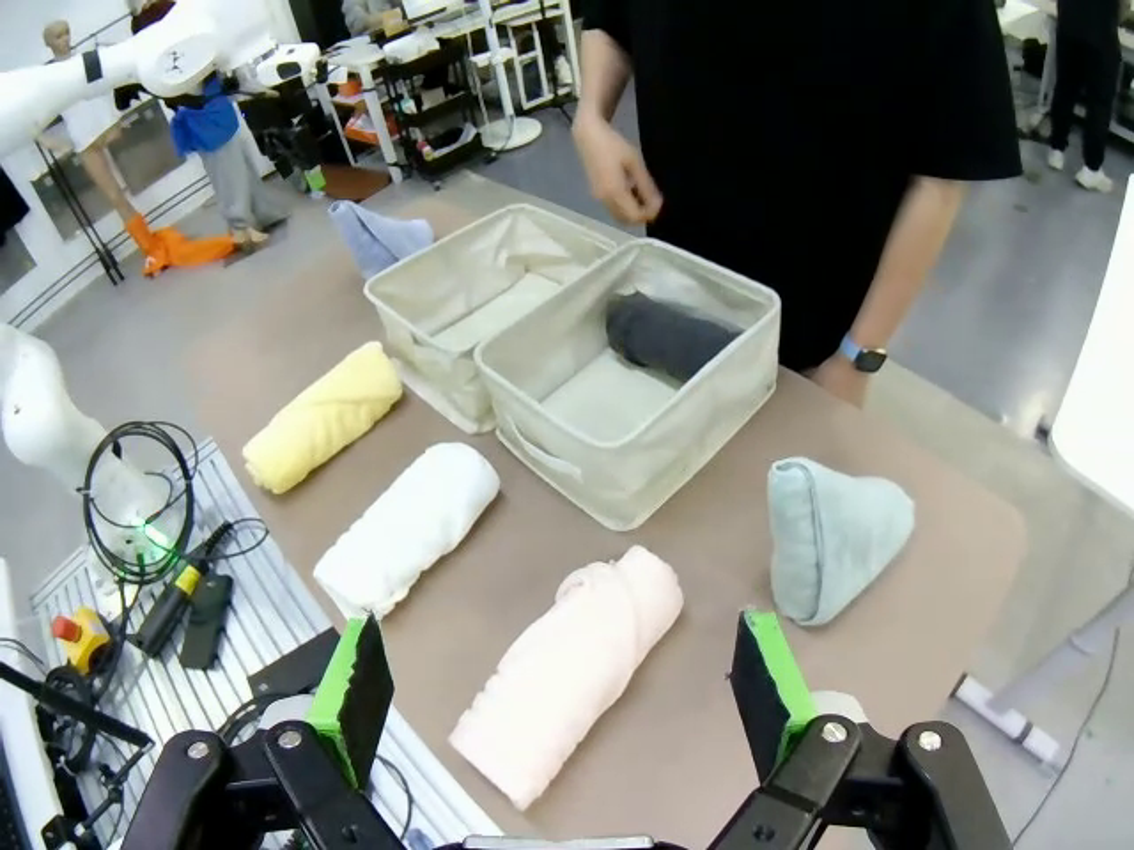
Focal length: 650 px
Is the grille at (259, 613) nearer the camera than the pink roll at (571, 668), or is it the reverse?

The pink roll

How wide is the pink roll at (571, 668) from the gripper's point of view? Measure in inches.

3.8 inches

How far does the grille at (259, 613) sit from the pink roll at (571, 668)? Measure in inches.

21.8 inches

